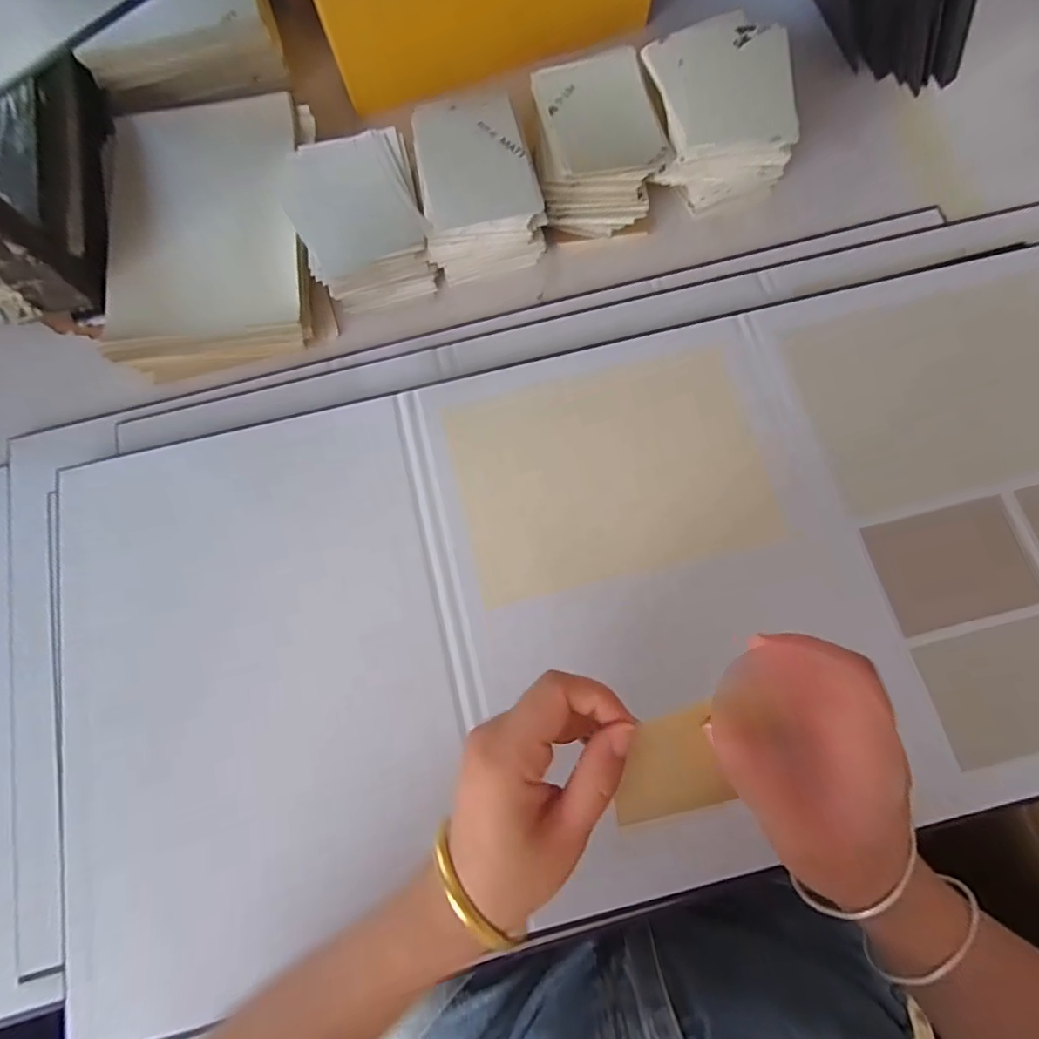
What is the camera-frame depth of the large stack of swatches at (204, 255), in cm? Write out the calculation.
Edge pixels: (219, 101), (217, 371)
Real size parallel to the image plane ≈ 23.6 cm
Size in the image = √((219 - 217)² + (371 - 101)²) = 270 px
Focal length ≈ 530 px
Distance from the camera = focal length × real size / size in the image = 530 × 23.6 / 270 = 46.3 cm
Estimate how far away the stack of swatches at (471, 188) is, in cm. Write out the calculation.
Edge pixels: (465, 98), (491, 278)
Real size parallel to the image plane ≈ 15.2 cm
Size in the image = √((491 - 465)² + (278 - 98)²) = 182 px
Distance from the camera = focal length × real size / size in the image = 530 × 15.2 / 182 = 44.3 cm
